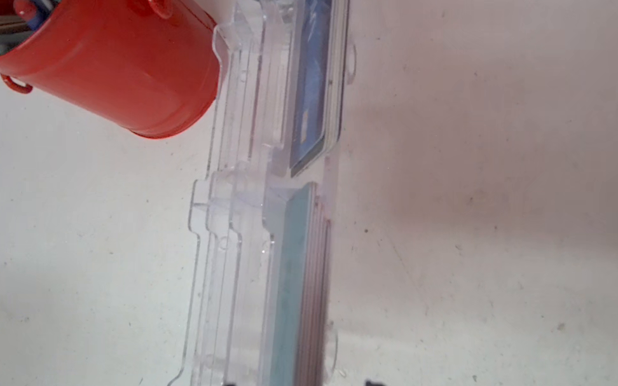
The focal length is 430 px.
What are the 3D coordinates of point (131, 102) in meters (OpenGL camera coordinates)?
(-0.099, 0.047, -0.232)

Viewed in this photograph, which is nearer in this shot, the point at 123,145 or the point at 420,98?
the point at 420,98

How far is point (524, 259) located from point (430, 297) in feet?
0.153

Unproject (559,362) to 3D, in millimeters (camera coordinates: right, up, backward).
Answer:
(108, -68, -192)

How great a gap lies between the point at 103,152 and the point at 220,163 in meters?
0.099

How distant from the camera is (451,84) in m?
0.225

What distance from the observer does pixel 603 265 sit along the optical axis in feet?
0.631

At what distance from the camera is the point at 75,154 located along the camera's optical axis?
0.304 metres

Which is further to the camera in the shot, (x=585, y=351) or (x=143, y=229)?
(x=143, y=229)

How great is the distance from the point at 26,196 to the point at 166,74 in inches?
6.56

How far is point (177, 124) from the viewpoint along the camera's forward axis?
0.881ft

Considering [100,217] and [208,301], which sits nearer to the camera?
[208,301]

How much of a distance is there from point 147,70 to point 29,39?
0.060 meters

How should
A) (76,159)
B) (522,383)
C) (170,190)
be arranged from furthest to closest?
1. (76,159)
2. (170,190)
3. (522,383)

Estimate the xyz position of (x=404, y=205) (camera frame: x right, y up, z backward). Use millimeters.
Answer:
(49, -5, -223)

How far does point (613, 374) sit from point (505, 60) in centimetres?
14.1

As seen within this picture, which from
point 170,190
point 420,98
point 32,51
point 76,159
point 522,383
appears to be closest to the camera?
point 32,51

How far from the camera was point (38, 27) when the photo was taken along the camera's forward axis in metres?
0.168

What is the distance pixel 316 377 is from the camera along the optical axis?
0.108 m

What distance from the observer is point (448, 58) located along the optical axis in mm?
228

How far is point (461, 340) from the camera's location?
206 millimetres

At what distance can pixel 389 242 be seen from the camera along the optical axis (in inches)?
8.78

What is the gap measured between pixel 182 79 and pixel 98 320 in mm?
154
